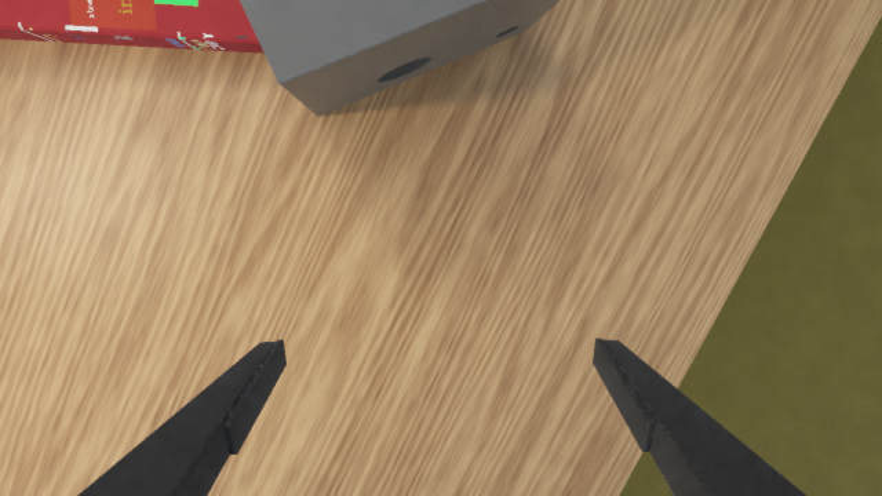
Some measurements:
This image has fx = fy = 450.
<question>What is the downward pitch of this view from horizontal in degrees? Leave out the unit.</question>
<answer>77</answer>
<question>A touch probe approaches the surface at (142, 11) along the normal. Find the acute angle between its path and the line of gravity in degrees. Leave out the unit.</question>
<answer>0</answer>
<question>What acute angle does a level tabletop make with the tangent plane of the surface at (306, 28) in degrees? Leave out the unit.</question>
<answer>0</answer>
